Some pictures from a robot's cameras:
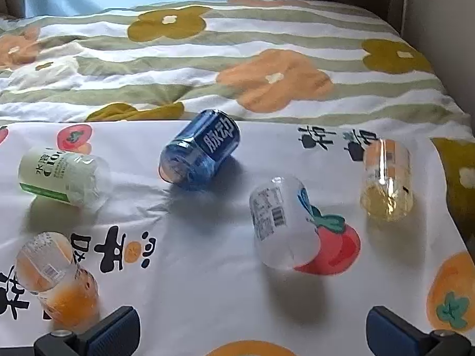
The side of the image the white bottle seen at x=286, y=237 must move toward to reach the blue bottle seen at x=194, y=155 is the left.
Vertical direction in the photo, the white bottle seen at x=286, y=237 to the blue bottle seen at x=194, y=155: up.
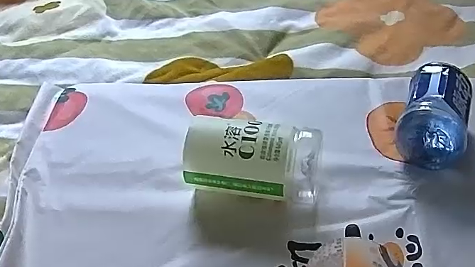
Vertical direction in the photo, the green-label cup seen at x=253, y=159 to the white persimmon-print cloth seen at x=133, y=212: down.
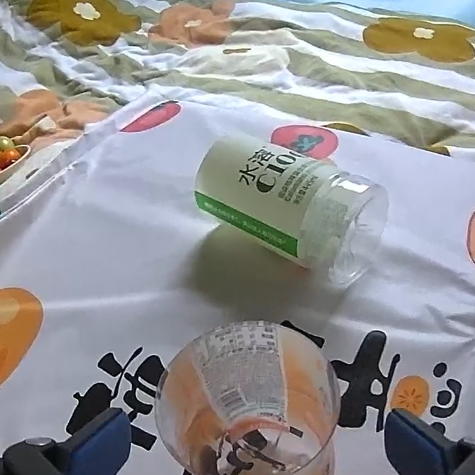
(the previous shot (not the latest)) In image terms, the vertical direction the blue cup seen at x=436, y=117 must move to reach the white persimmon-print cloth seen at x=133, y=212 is down.
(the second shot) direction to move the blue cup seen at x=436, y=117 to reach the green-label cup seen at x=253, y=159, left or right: left
